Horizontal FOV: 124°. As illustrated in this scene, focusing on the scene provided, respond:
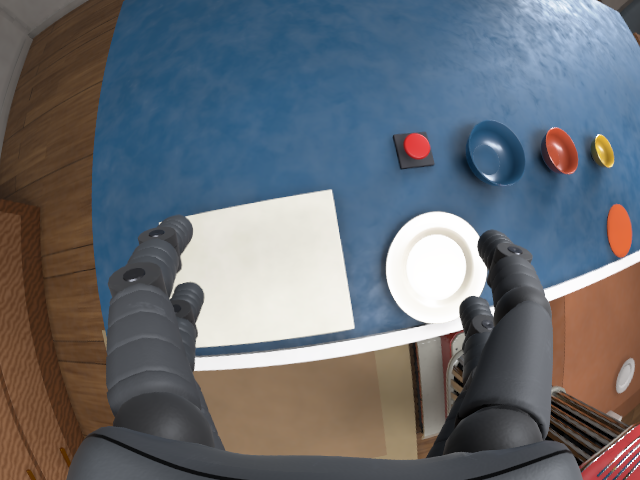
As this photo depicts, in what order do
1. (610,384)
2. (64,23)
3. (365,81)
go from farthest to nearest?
(64,23) → (610,384) → (365,81)

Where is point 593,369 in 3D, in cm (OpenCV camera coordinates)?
(167.9, 79.5, 113.6)

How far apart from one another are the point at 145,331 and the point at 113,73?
0.750 meters

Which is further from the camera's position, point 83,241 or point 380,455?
point 83,241

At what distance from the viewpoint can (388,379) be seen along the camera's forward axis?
1.170 m

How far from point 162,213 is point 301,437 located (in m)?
1.193

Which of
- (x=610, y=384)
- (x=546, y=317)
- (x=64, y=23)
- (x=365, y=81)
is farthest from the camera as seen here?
(x=64, y=23)

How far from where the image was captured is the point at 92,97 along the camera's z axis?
131.4 cm

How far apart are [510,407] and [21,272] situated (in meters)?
2.026

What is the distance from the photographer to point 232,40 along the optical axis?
49.4cm

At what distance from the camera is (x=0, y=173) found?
130.6cm

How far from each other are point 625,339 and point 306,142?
2330 millimetres

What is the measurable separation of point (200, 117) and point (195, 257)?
0.256 meters

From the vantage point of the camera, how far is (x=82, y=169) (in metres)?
1.282

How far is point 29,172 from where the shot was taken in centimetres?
129.4

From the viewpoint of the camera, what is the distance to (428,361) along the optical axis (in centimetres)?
106.8

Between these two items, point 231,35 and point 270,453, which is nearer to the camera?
point 231,35

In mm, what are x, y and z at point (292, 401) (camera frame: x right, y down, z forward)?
(-121, 712, 1169)

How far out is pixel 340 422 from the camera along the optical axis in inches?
45.62

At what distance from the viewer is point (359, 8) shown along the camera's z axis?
49.6 cm

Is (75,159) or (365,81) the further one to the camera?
(75,159)

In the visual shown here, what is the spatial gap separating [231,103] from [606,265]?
0.869 m

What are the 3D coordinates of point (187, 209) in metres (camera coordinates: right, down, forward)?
(-0.227, -0.052, 0.471)
